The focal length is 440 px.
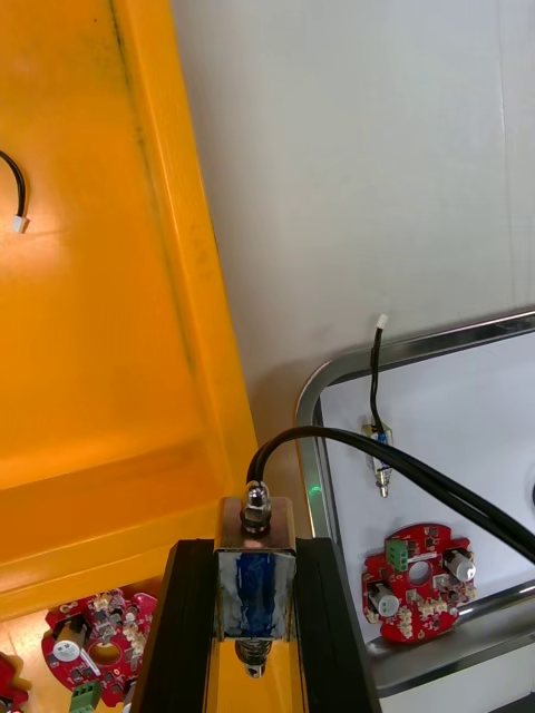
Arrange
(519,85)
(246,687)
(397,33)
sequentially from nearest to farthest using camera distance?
(397,33)
(519,85)
(246,687)

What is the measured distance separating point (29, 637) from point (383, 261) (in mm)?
325

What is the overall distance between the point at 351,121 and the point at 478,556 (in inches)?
12.93

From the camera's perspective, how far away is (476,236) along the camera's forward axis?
0.29 meters

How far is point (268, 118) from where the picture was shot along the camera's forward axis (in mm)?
244

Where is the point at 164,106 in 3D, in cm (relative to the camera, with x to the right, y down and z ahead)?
(-3.6, -9.4, 17.0)

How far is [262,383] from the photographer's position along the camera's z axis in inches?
10.78

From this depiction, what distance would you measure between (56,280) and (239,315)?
103 millimetres

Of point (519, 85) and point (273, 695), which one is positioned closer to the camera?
point (273, 695)

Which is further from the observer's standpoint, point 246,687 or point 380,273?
point 246,687

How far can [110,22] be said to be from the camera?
0.22 m

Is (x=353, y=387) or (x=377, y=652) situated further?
(x=377, y=652)

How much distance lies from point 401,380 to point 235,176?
166mm

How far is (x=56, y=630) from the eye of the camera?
26.5 cm

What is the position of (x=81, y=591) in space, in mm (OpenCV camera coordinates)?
(-83, 116, 205)

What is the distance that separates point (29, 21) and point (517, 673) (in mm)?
583

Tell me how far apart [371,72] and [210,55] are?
94 millimetres

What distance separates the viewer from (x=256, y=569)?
0.10 meters

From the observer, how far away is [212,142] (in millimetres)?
240

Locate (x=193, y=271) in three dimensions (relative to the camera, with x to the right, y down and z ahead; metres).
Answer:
(-0.027, -0.031, 0.186)

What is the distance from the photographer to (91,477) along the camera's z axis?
25.3cm

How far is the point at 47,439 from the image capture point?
252mm

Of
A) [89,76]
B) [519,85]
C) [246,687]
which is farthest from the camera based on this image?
[246,687]
